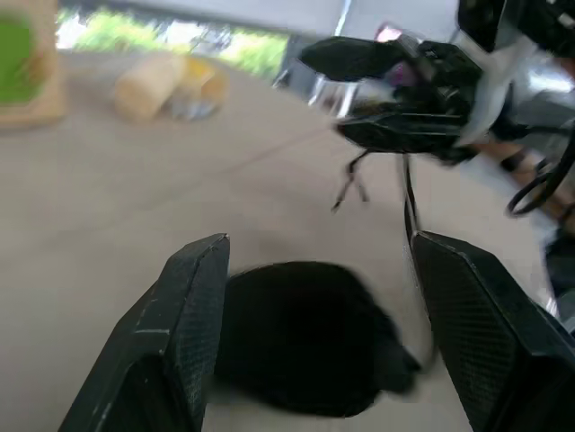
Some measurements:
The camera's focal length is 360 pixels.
Of pixel (199, 190) and pixel (438, 137), nearest the camera position is pixel (438, 137).
Of pixel (136, 321) and pixel (51, 32), nearest the camera position is pixel (136, 321).
Of pixel (212, 274) and pixel (197, 175), nearest the camera position is pixel (212, 274).
The direct distance between pixel (51, 32) and pixel (199, 190) works out to 19.0 cm.
In the real scene, pixel (185, 183) and pixel (197, 175) are separated by 1.9 cm, point to point.
The estimated distance from pixel (136, 321) to pixel (438, 137) is 20.2 cm.
From the viewpoint of this photo, pixel (185, 183) is 30.8 cm away.
